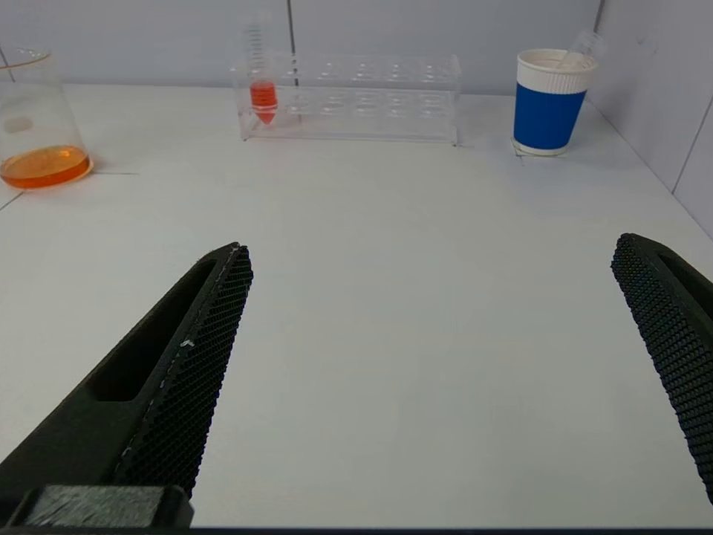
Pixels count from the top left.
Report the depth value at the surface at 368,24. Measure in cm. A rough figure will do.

63 centimetres.

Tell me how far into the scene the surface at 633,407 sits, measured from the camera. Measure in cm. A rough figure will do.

25 centimetres.

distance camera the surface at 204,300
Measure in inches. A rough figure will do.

4 inches.

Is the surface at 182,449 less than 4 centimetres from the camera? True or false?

False.

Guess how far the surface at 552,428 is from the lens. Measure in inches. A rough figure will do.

10 inches.

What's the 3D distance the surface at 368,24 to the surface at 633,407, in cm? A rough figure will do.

56 centimetres.

